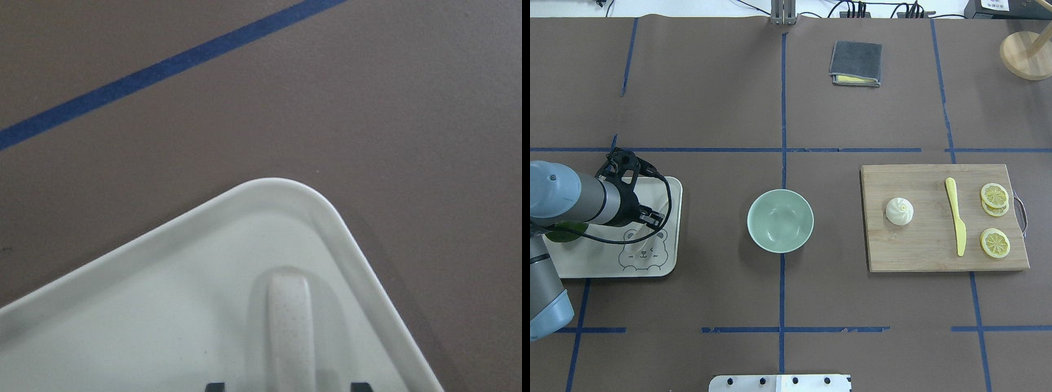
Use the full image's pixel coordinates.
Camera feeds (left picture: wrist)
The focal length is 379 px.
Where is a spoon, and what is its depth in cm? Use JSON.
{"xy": [288, 327], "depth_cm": 16.3}
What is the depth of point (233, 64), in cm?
19.7
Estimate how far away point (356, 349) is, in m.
0.167
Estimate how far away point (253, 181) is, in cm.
17.0
